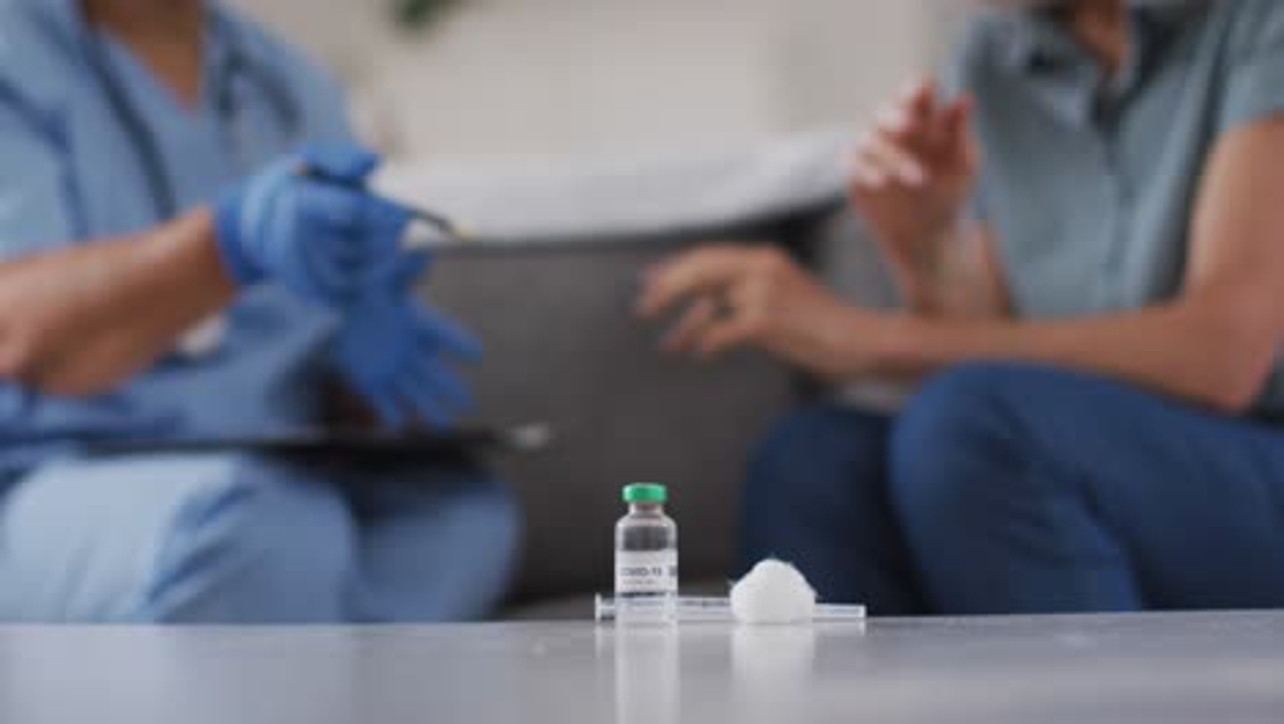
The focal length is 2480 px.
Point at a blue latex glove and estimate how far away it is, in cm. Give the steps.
Pixel: (311, 226)
Edge pixels: (218, 228), (410, 220)
Apparent size = sqrt((410 - 218)^2 + (228 - 220)^2) = 192 px
Actual size ≈ 17.7 cm
Depth = focal length * actual size / apparent size = 2480 * 17.7 / 192 = 228.6 cm
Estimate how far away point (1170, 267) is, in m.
2.423
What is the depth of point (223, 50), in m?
2.634
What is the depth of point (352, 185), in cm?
231.8
